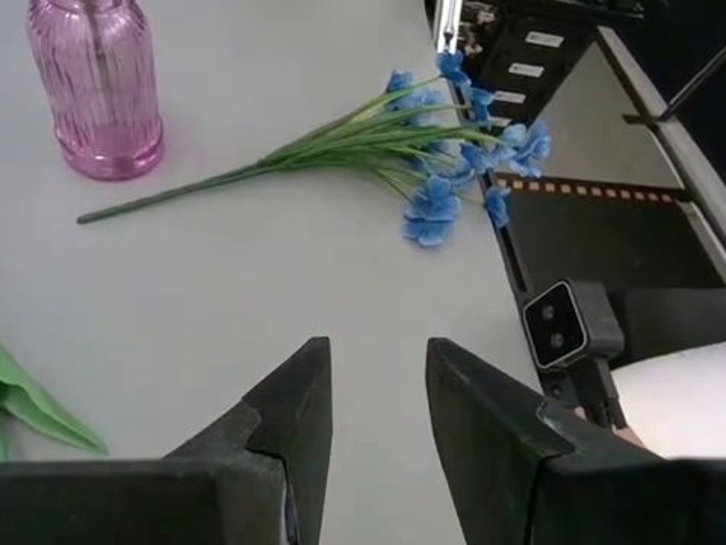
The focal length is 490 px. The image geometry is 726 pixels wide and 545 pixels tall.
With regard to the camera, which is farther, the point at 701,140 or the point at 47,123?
the point at 701,140

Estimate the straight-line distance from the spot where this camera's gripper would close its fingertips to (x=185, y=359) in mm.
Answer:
182

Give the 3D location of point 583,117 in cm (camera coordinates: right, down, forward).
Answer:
(90.5, -64.1, 207.7)

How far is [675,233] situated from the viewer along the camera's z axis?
1.827 m

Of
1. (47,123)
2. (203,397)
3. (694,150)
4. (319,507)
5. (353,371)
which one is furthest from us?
(694,150)

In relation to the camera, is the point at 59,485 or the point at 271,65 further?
the point at 271,65

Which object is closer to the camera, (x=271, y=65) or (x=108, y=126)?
(x=108, y=126)

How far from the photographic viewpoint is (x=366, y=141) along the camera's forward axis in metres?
0.352

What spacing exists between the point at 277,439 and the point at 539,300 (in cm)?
27.6

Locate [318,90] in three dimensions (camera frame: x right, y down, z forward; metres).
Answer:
(-0.038, -0.150, 0.403)

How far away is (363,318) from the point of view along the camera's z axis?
302mm

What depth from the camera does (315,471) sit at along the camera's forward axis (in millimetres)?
80

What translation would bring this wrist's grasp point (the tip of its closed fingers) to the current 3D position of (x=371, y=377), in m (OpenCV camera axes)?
(0.001, 0.041, 0.173)

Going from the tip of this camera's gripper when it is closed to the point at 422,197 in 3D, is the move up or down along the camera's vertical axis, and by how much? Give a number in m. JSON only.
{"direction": "up", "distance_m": 0.074}

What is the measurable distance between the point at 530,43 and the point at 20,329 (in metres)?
0.601

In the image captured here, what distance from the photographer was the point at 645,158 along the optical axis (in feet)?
6.709

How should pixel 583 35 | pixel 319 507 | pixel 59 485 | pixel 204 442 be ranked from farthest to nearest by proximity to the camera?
1. pixel 583 35
2. pixel 319 507
3. pixel 204 442
4. pixel 59 485

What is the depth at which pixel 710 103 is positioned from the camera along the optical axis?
2019 mm

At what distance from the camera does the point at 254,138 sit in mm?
357

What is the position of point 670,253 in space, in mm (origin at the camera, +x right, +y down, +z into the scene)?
(1069, -65, 1761)

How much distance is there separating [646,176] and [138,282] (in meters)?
2.135

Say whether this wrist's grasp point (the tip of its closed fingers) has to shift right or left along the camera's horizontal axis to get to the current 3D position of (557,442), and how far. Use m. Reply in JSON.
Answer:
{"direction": "right", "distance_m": 0.021}

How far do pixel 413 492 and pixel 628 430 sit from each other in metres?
0.120

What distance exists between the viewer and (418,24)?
495 millimetres

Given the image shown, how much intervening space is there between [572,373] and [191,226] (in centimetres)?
24.7

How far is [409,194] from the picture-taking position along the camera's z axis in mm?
362

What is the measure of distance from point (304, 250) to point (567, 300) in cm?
16.1
